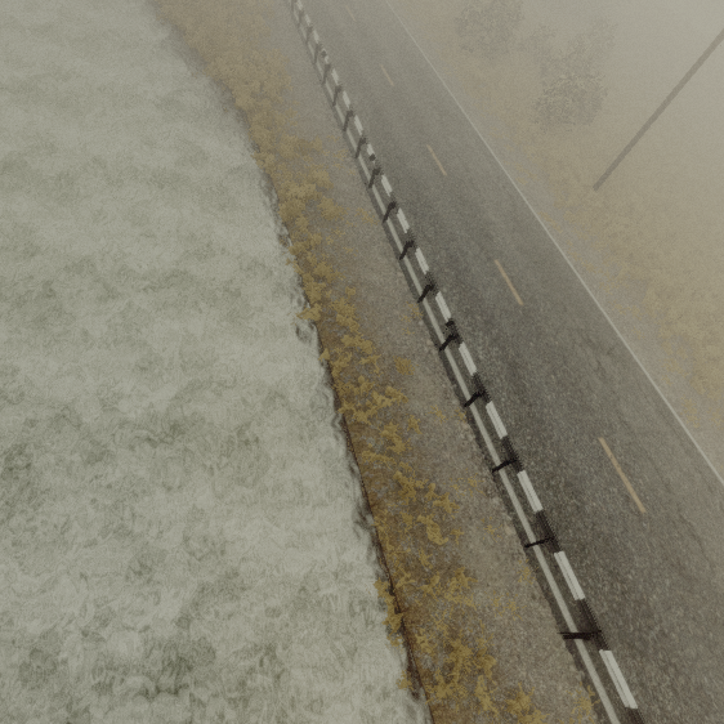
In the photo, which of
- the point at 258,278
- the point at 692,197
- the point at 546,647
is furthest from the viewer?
the point at 692,197

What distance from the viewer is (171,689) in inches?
298

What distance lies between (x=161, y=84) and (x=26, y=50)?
5617 mm

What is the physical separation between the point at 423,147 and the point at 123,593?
65.7ft

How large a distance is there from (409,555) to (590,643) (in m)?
4.49

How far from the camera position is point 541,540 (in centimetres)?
976

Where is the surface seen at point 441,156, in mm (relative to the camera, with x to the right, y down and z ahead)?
(3567, -9325, 19428)

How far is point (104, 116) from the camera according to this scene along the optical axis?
16.6 meters

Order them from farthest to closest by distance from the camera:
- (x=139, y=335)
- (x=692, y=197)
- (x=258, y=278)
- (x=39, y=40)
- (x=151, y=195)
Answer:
(x=692, y=197) → (x=39, y=40) → (x=151, y=195) → (x=258, y=278) → (x=139, y=335)

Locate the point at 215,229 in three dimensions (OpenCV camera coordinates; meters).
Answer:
(-5.19, -4.63, 14.58)

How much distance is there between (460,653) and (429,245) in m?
12.8

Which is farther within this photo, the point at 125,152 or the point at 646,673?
the point at 125,152

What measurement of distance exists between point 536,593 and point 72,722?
9.88m

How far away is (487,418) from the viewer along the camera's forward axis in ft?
39.7

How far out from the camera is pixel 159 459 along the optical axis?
390 inches

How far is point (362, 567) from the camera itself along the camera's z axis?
9.58 metres

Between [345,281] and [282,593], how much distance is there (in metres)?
9.44

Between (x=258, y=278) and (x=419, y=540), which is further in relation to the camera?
(x=258, y=278)

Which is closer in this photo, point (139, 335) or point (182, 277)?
point (139, 335)

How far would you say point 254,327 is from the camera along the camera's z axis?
1269 centimetres

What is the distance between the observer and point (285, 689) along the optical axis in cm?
804

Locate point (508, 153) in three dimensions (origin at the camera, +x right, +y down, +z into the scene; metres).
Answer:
(7.36, -10.49, 21.74)

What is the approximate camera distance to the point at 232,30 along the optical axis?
71.0 ft
